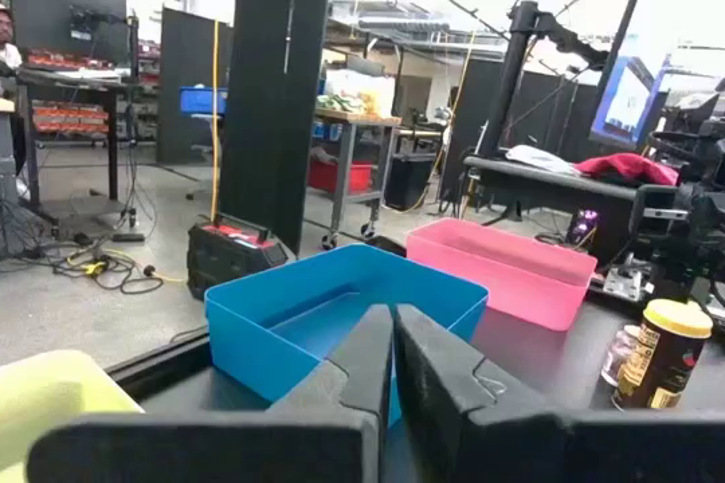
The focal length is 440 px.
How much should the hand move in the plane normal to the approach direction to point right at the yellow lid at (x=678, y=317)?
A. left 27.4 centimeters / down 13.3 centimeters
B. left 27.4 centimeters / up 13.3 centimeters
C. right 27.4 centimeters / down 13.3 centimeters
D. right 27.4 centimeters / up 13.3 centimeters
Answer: C
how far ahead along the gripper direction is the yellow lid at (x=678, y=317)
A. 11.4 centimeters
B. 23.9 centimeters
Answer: B
